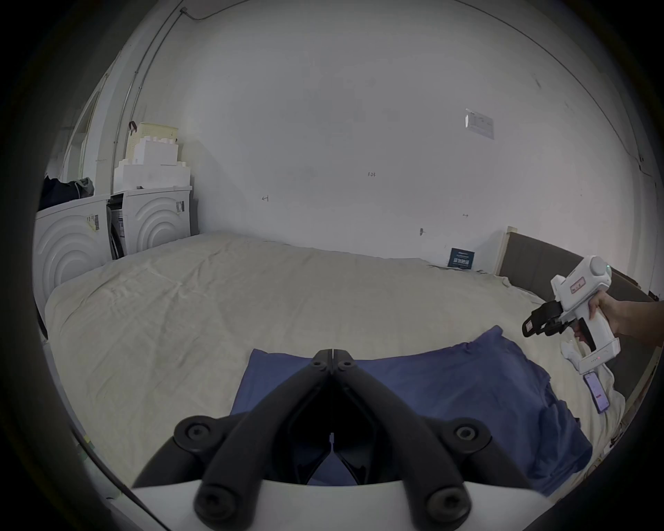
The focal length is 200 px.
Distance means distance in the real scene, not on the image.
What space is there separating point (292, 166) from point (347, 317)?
3.225 ft

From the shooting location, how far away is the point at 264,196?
45.56 inches

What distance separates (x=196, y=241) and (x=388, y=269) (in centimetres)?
105.6

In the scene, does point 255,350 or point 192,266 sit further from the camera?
point 192,266

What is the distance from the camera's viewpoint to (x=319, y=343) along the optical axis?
377mm

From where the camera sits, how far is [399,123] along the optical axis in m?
0.892

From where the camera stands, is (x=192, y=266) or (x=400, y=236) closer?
(x=192, y=266)

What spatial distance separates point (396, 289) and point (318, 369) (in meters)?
0.621

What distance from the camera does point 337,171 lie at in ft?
3.423

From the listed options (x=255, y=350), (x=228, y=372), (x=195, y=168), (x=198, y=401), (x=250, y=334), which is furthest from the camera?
(x=195, y=168)

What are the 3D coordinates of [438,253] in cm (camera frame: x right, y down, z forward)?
(64.3, -7.4, 108.3)

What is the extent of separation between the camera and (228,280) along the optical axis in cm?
58.1

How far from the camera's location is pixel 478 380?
275mm

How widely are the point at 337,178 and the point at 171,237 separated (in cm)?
114.2

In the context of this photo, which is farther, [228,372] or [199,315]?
[199,315]

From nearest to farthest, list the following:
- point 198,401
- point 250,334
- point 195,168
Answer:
point 198,401
point 250,334
point 195,168

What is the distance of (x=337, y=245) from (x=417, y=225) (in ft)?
1.608

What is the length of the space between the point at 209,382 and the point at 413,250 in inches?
44.79

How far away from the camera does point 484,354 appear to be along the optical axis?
332 millimetres

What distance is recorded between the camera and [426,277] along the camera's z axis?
0.812 metres

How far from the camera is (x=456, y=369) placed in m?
0.309

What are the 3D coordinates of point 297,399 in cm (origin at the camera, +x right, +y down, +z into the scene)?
(-1.3, 5.1, 6.3)

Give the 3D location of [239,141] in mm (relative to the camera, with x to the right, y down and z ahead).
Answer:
(-633, -849, 1059)
